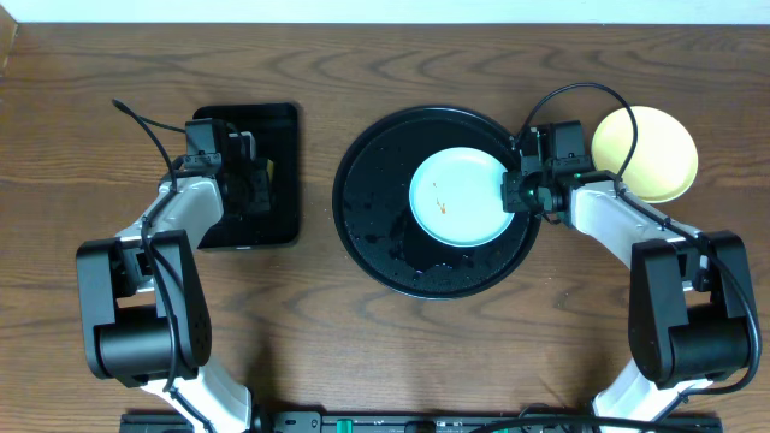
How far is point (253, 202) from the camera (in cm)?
86.0
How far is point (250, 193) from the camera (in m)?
0.849
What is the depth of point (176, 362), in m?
0.481
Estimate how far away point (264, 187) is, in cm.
85.8
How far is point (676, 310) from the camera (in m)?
0.473
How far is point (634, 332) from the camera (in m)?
0.516
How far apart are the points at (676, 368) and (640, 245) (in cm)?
10.9
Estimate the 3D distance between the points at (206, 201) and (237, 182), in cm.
17.0
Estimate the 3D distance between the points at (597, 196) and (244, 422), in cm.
50.0
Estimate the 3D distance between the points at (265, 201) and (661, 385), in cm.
59.3
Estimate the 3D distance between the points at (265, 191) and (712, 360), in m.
0.628
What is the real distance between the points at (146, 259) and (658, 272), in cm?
45.9
